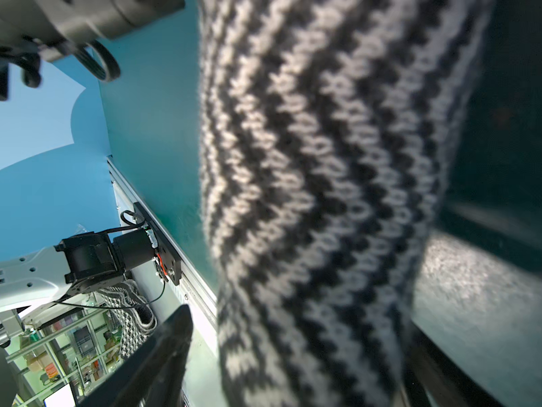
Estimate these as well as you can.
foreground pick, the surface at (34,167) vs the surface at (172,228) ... The surface at (172,228)
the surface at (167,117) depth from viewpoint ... 296 mm
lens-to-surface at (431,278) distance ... 120 mm
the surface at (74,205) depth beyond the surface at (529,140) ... 584 mm
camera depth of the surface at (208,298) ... 361 mm
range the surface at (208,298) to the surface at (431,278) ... 317 mm
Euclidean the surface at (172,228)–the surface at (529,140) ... 419 mm
